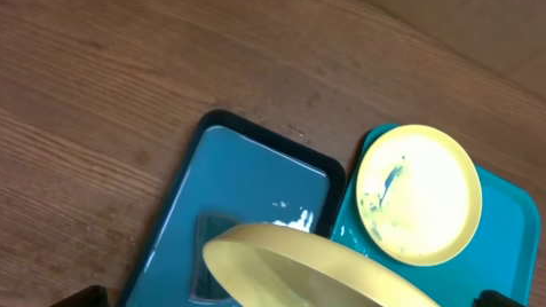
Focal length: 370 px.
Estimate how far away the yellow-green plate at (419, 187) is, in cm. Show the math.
Physical size ≈ 18.9 cm
Edges: (418, 125), (418, 265)
Size in pixels = 265 − 125 = 140 px
Depth = focal length × physical size ÷ size in pixels = 370 × 18.9 ÷ 140 = 49.9 cm
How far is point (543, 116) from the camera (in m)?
0.624
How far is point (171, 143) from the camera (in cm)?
44.3
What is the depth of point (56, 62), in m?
0.427
